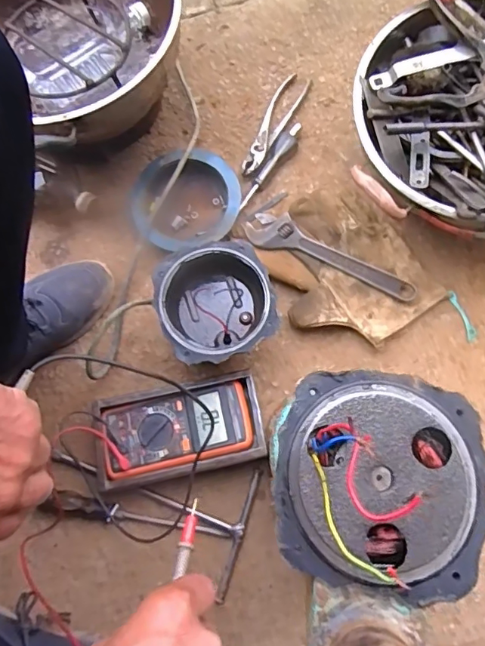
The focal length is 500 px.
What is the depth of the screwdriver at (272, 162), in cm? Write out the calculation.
Edges: (301, 126), (242, 199)
Physical size parallel to the image plane ~ 14.2 cm
Apparent size = sqrt((301 - 242)**2 + (199 - 126)**2) = 94 px
Distance from the camera = focal length * physical size / apparent size = 500 * 14.2 / 94 = 75.5 cm
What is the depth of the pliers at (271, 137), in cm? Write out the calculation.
Edges: (307, 81), (248, 177)
Physical size parallel to the image plane ~ 17.5 cm
Apparent size = sqrt((307 - 248)**2 + (177 - 81)**2) = 113 px
Distance from the camera = focal length * physical size / apparent size = 500 * 17.5 / 113 = 77.4 cm
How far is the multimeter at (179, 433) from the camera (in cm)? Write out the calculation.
Edges: (96, 454), (262, 419)
Physical size parallel to the image plane ~ 21.1 cm
Apparent size = sqrt((262 - 96)**2 + (454 - 419)**2) = 170 px
Distance from the camera = focal length * physical size / apparent size = 500 * 21.1 / 170 = 62.1 cm
